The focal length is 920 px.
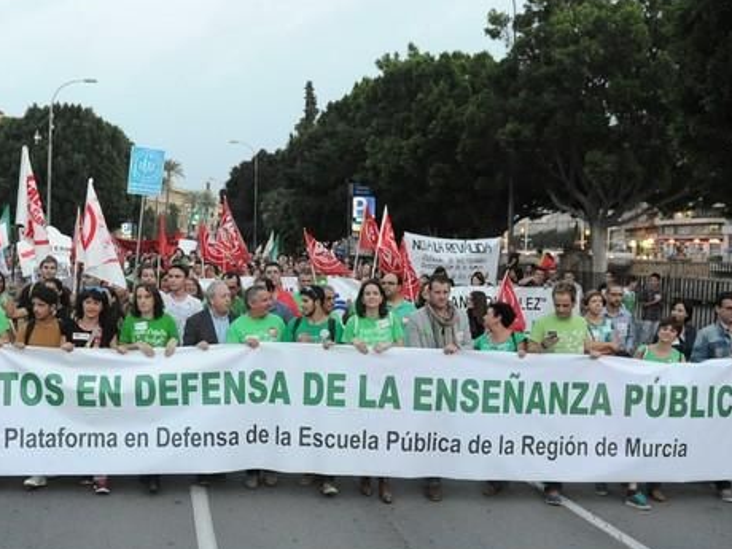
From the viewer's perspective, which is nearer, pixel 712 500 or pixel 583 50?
pixel 712 500

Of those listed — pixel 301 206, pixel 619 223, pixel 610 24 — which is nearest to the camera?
pixel 610 24

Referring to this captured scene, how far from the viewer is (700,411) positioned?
300 inches

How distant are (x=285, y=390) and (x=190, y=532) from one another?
1.47 m

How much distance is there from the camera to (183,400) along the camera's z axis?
7.12m

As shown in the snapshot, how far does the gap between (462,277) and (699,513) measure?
1108cm

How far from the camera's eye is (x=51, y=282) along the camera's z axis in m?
8.93

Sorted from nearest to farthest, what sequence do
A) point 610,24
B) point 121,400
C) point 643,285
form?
point 121,400
point 643,285
point 610,24

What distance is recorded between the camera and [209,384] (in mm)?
7148

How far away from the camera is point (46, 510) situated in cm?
654

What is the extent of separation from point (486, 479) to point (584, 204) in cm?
2738

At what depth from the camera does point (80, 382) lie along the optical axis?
23.0 ft

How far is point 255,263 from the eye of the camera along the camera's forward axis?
2549cm

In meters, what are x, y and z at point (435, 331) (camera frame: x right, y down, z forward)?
(0.58, 0.49, 7.85)

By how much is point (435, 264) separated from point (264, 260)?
5.85m

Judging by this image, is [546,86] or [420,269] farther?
[546,86]

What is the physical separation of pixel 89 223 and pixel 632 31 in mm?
21339

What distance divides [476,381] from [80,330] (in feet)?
10.9

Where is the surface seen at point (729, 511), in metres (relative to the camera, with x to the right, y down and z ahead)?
(2.82, 1.84, 7.29)

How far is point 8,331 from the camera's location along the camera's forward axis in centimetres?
798

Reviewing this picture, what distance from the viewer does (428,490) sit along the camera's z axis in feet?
23.9

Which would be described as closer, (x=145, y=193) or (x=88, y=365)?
(x=88, y=365)

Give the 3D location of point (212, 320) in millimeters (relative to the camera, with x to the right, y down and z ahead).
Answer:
(-1342, 403, 7971)
